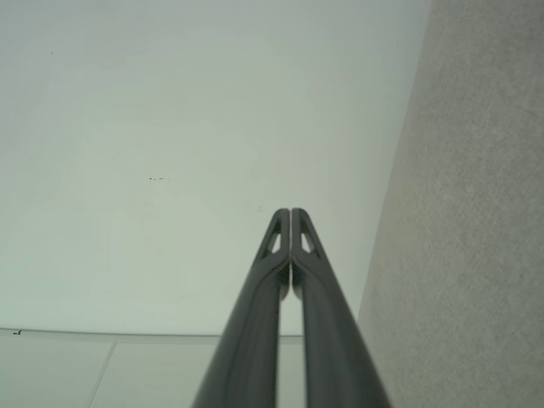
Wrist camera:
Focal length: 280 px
### Camera distance of the spot at column 401, row 378?
a. 16.7 centimeters
b. 68.7 centimeters
c. 33.9 centimeters
c

### How far is the spot at column 422, row 194 from where the picture was taken?
a. 28.6 centimeters
b. 13.6 centimeters
a

### Which of the spot at column 269, row 105 and the spot at column 425, row 361 is at the front, depth-wise?
a. the spot at column 425, row 361
b. the spot at column 269, row 105
a

### i need the depth for the spot at column 206, row 236
a. 49.8 centimeters
b. 78.4 centimeters
b

### The spot at column 206, row 236 and the spot at column 269, row 105: distance?
a. 40.6 centimeters
b. 81.9 centimeters
a

### Which is at a greater distance from the camera, the spot at column 262, row 202 or the spot at column 448, row 185?
a. the spot at column 262, row 202
b. the spot at column 448, row 185
a

